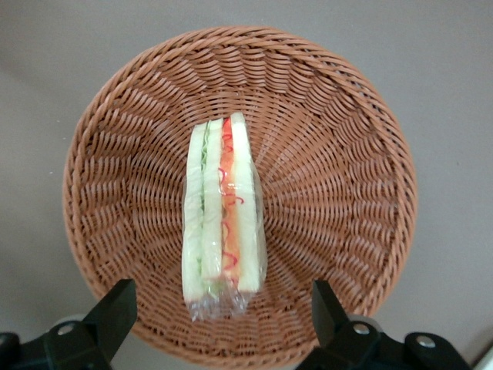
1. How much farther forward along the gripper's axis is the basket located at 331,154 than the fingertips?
around 12.3cm
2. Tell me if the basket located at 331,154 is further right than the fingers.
yes
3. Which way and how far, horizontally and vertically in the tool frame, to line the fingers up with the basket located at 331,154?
8.9cm right, then 6.5cm up
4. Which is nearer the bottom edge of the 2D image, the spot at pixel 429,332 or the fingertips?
the spot at pixel 429,332
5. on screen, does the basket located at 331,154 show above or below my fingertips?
above
